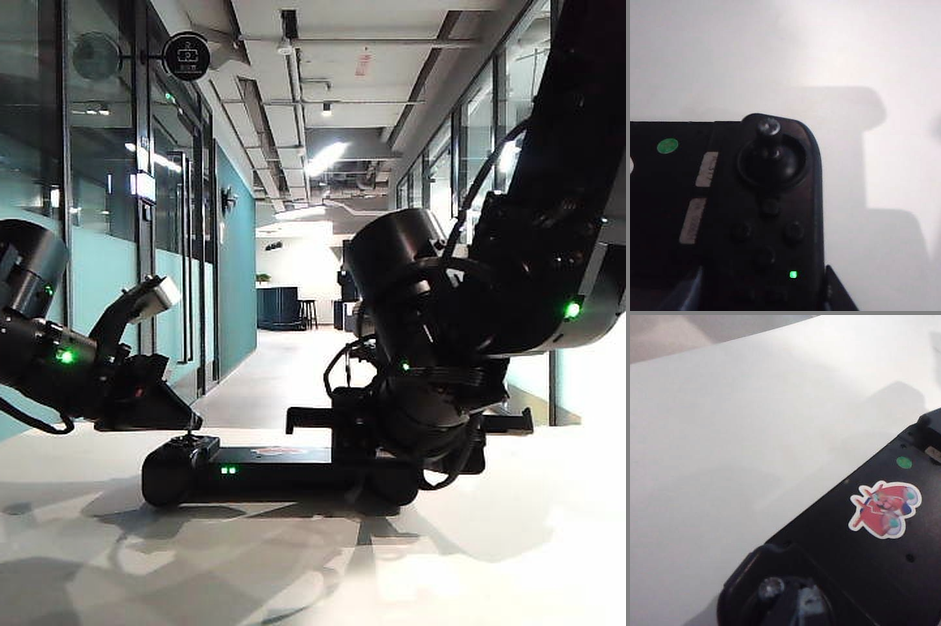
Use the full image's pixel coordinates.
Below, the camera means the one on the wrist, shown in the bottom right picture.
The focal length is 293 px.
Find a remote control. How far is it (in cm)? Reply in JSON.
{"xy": [889, 535], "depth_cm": 15.3}
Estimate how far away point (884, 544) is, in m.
0.149
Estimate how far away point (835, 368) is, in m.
0.277
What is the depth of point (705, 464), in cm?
18.4
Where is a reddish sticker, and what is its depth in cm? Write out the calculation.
Location: (884, 507)
Edge pixels: (856, 507), (915, 512)
Size in pixels = sqrt((915 - 856)^2 + (512 - 507)^2) = 59 px
Physical size ≈ 3.5 cm
Depth = focal length * physical size / size in pixels = 293 * 3.5 / 59 = 17.4 cm
